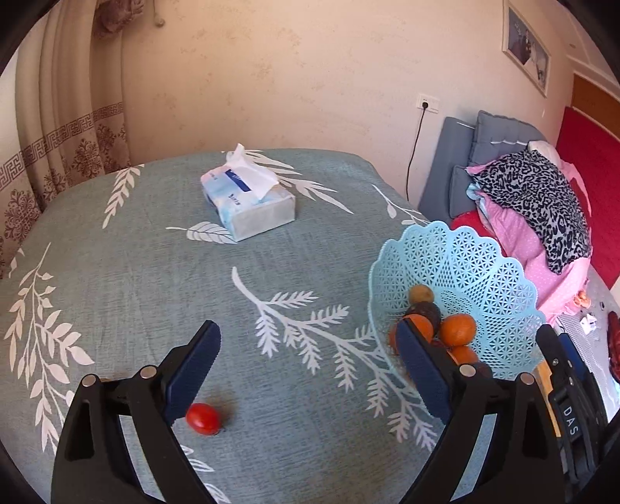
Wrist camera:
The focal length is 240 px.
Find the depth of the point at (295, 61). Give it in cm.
Around 76.7 centimeters.

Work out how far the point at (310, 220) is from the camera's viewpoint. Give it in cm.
Close to 33.0 centimeters.

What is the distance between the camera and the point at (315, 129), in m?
The camera is 1.017 meters from the point at (315, 129).

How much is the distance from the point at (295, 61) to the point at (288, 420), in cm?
Just about 113.9 centimeters.

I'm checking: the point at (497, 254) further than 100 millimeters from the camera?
Yep.

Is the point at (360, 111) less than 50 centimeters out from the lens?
Nope.

